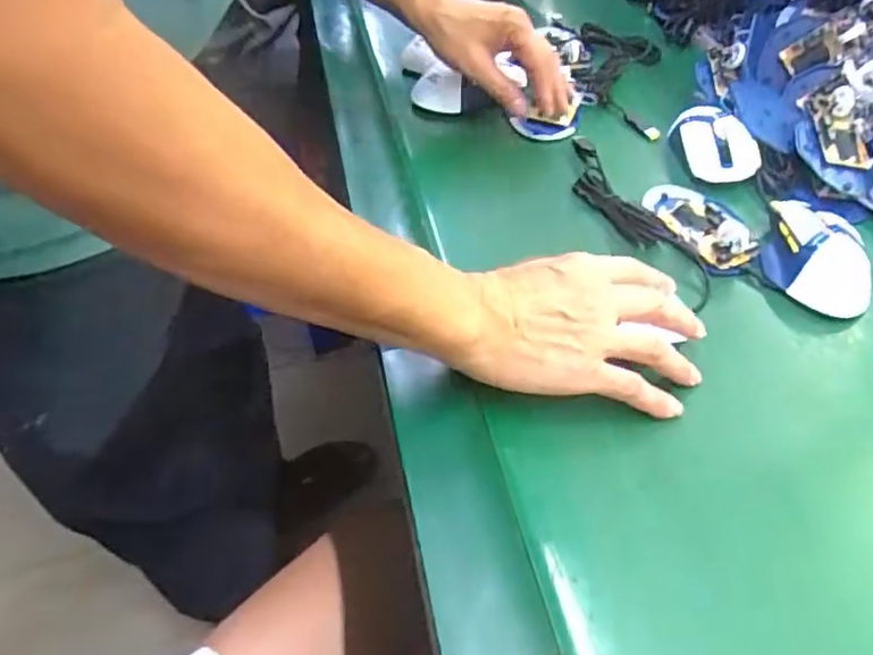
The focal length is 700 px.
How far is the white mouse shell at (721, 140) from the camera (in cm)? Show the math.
Opposite edges: (677, 145), (759, 145)
True size ~ 7.5 cm
Size in pixels = 759 - 677 = 82 px
Depth = focal length * true size / size in pixels = 700 * 7.5 / 82 = 64.0 cm
